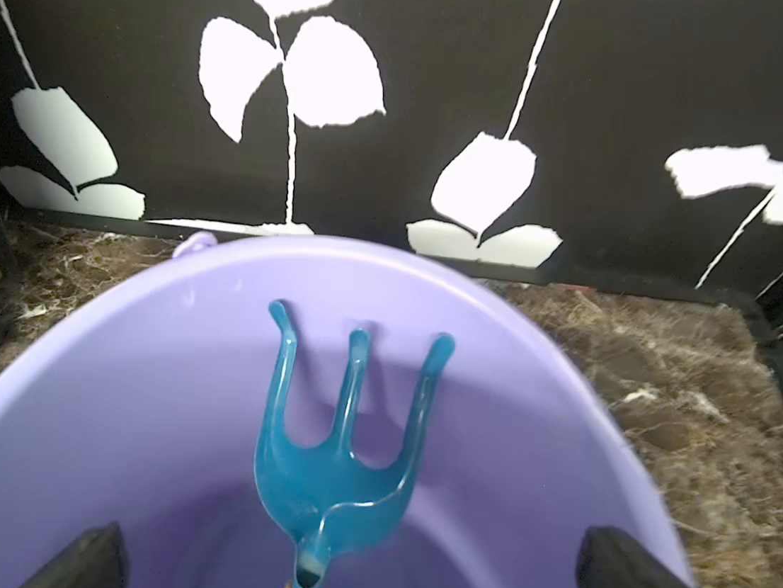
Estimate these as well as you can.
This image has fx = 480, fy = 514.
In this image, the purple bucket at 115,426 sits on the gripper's left.
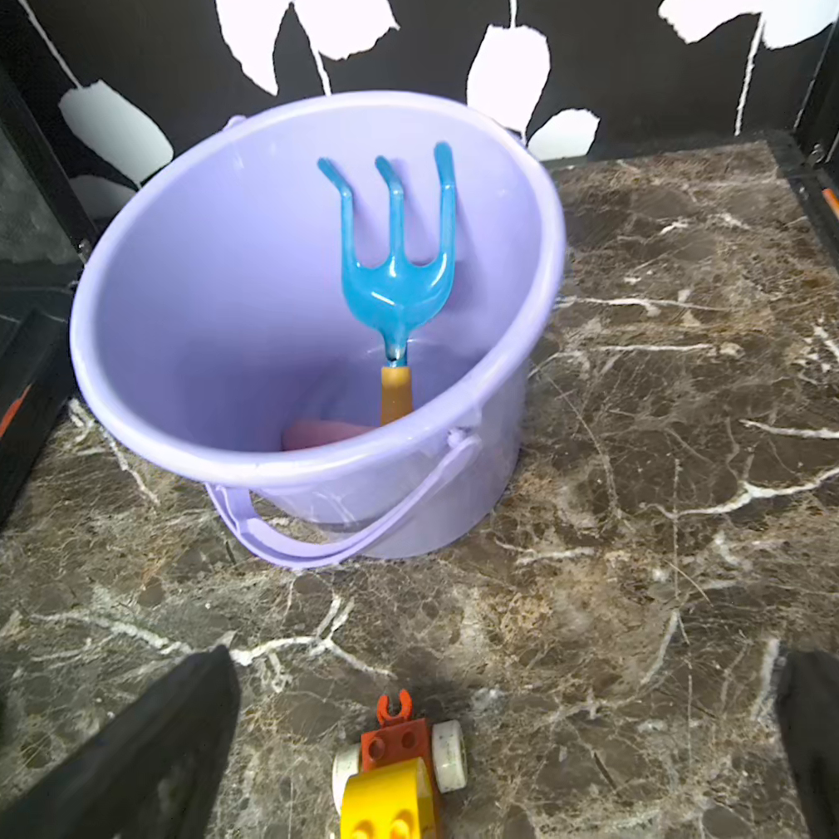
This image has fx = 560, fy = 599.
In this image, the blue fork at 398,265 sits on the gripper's left.
